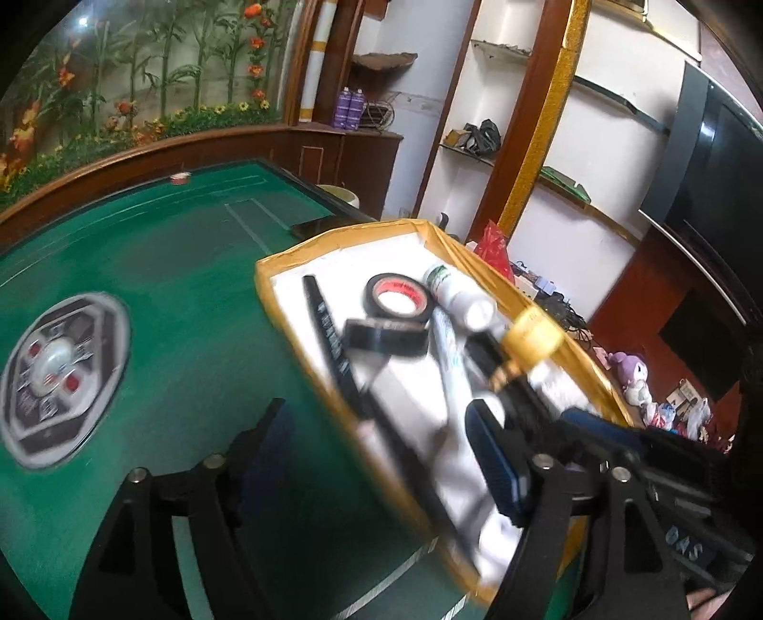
- Jaw opening for the black tape roll located at [406, 338], in m?
= 0.021
- How long do you think the black tape roll located at [406, 338] is, in m?
= 0.054
